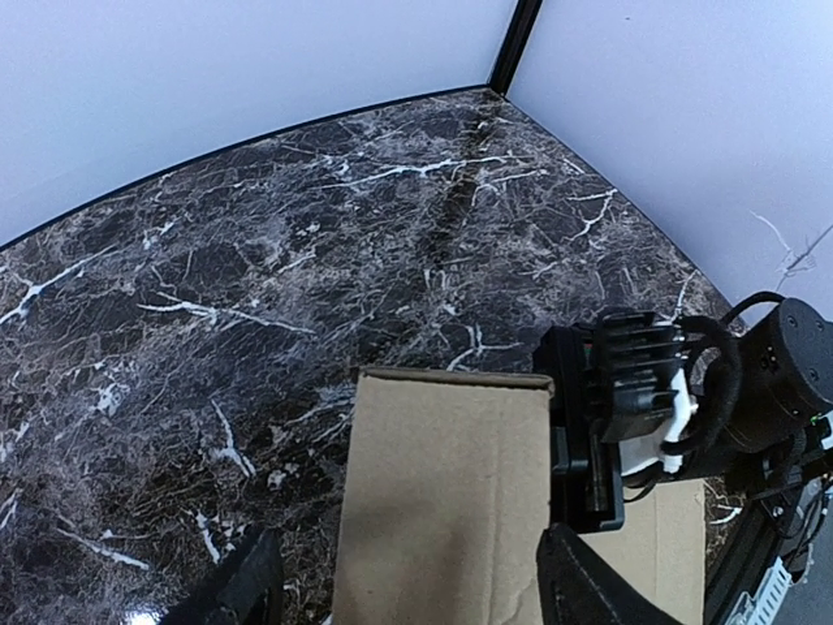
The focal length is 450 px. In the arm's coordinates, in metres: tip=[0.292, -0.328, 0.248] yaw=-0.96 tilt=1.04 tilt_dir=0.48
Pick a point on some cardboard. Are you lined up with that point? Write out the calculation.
Cardboard: pixel (447, 511)
Where the gripper would land if lowered straight down: (399, 557)
Error right in the image ≈ 0.013 m
Error up in the image ≈ 0.013 m
Image right, in the arm's axes = (cos(yaw), sin(yaw)) = (cos(-0.96), sin(-0.96)) = (0.574, -0.819)
Image up, in the arm's axes = (-sin(yaw), cos(yaw)) = (0.819, 0.574)
Move = error right × image right + error up × image up = 0.013 × (0.574, -0.819) + 0.013 × (0.819, 0.574) = (0.018, -0.003) m
Target = tip + move = (0.292, -0.328) + (0.018, -0.003) = (0.310, -0.331) m
Length of the move = √(0.018² + (-0.003)²) = 0.018 m
Lined up (within 0.02 m)? 0.018 < 0.02, so yes
